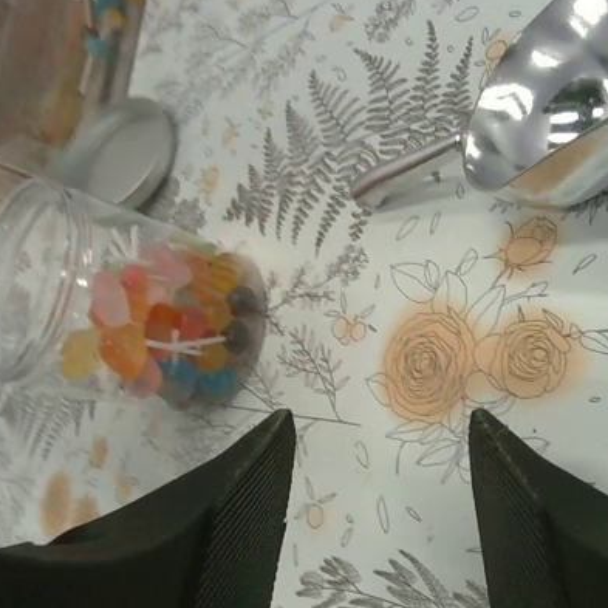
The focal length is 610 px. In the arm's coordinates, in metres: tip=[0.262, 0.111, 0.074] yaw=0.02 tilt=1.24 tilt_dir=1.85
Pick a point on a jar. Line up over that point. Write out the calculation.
Jar: pixel (98, 299)
Going straight down, the gripper lands at: (501, 446)
Offset right in the picture: about -0.128 m
Offset up in the picture: about 0.057 m
Picture right, in the arm's axes = (cos(yaw), sin(yaw)) = (cos(0.02), sin(0.02)) = (1.000, 0.020)
Picture up, in the arm's axes = (-sin(yaw), cos(yaw)) = (-0.020, 1.000)
Move = offset right * picture right + offset up * picture up = -0.128 * (1.000, 0.020) + 0.057 * (-0.020, 1.000) = (-0.129, 0.054) m
New position = tip + move = (0.262, 0.111) + (-0.129, 0.054) = (0.133, 0.165) m
Length of the move = sqrt((-0.129)^2 + 0.054^2) = 0.140 m
Lined up already (within 0.02 m)? 0.140 >= 0.02, so no
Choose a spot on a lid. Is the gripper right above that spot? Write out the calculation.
Lid: pixel (118, 155)
Going straight down, the gripper lands at: (501, 446)
Offset right in the picture: about -0.287 m
Offset up in the picture: about 0.223 m
Picture right, in the arm's axes = (cos(yaw), sin(yaw)) = (cos(0.02), sin(0.02)) = (1.000, 0.020)
Picture up, in the arm's axes = (-sin(yaw), cos(yaw)) = (-0.020, 1.000)
Move = offset right * picture right + offset up * picture up = -0.287 * (1.000, 0.020) + 0.223 * (-0.020, 1.000) = (-0.291, 0.217) m
New position = tip + move = (0.262, 0.111) + (-0.291, 0.217) = (-0.029, 0.328) m
Length of the move = sqrt((-0.291)^2 + 0.217^2) = 0.363 m
Lined up (within 0.02 m)? 0.363 >= 0.02, so no
